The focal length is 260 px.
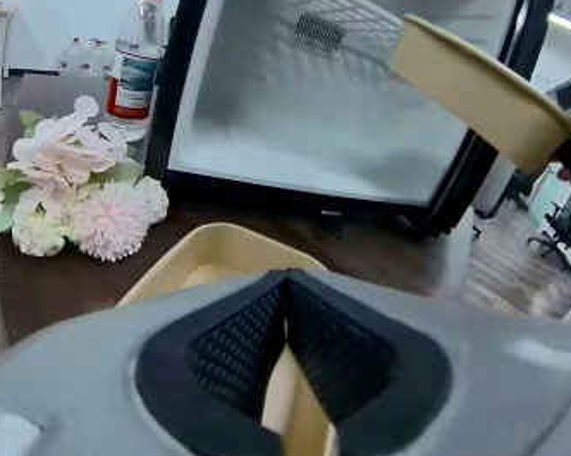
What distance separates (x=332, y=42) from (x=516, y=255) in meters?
3.363

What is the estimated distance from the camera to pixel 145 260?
205mm

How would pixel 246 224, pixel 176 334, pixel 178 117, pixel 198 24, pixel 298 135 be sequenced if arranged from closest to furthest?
pixel 176 334 < pixel 198 24 < pixel 178 117 < pixel 246 224 < pixel 298 135

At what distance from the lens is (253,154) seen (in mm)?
308

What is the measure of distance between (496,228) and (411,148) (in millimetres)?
3614

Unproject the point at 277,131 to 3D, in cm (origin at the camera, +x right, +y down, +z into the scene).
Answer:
(-1.4, -16.1, 41.8)

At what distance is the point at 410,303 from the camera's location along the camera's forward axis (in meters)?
0.086

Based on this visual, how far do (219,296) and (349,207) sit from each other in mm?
268

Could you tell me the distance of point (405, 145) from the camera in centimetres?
41.8

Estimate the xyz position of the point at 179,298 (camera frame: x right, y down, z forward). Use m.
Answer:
(-0.037, 0.026, 0.092)

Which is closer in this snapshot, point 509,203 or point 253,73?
point 253,73

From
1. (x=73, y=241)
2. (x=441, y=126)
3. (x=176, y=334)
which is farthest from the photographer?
(x=441, y=126)

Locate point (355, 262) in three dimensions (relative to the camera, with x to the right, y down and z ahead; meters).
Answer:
(0.078, 0.041, 0.302)

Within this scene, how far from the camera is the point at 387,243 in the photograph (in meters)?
0.356

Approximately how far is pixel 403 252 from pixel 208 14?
363 mm

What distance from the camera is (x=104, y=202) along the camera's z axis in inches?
6.75

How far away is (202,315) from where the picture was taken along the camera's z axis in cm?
8.3

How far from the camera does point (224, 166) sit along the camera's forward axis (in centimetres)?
26.4

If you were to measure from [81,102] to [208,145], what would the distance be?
0.480ft

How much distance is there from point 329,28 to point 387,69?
0.156m

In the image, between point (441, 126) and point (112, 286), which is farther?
point (441, 126)

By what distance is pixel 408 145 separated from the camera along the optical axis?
0.410 meters
